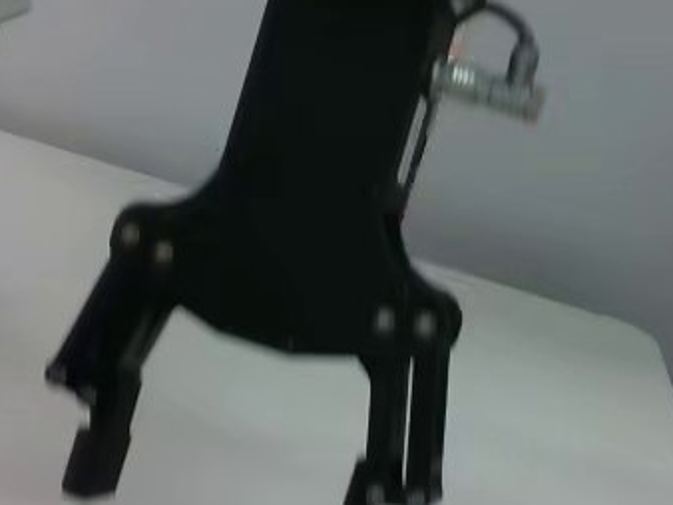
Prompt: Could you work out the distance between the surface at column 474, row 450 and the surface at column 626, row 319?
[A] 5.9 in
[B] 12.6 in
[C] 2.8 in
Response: B

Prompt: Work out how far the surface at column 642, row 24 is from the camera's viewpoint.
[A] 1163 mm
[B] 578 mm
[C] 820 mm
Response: C

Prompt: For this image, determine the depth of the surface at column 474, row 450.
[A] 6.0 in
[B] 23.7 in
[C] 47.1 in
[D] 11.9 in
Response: B

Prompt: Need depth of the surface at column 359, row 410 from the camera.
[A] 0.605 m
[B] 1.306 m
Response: A

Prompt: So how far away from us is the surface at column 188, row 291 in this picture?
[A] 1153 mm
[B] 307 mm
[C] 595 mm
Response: B

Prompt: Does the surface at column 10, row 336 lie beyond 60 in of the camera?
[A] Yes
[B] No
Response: B

